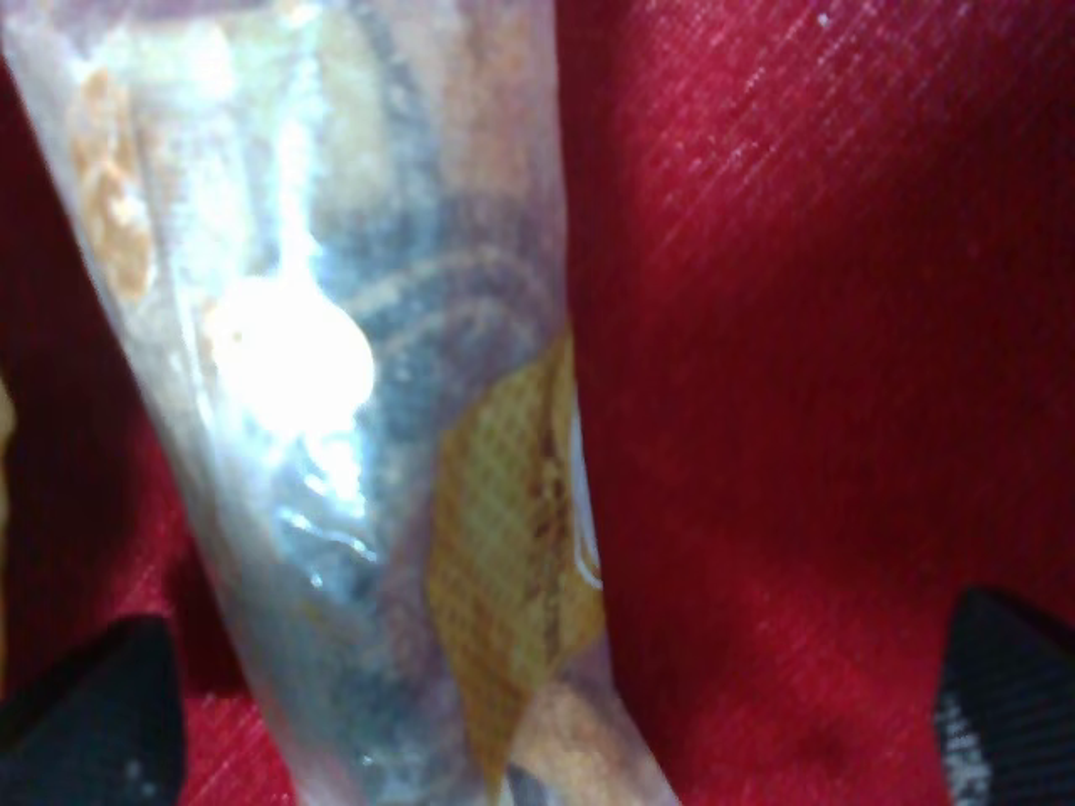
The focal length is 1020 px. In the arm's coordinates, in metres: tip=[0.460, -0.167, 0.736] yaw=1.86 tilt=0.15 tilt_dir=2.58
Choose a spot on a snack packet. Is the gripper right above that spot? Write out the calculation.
Snack packet: pixel (388, 420)
Going straight down, the gripper lands at: (574, 655)
Offset right in the picture ≈ -0.019 m
Offset up in the picture ≈ 0.043 m
Picture right, in the arm's axes = (cos(yaw), sin(yaw)) = (cos(1.86), sin(1.86)) = (-0.285, 0.958)
Picture up, in the arm's axes = (-sin(yaw), cos(yaw)) = (-0.958, -0.285)
Move = offset right × picture right + offset up × picture up = -0.019 × (-0.285, 0.958) + 0.043 × (-0.958, -0.285) = (-0.036, -0.030) m
New position = tip + move = (0.460, -0.167) + (-0.036, -0.030) = (0.424, -0.197) m
Length of the move = √((-0.036)² + (-0.030)²) = 0.047 m
Lined up (within 0.02 m)? 0.047 ≥ 0.02, so no
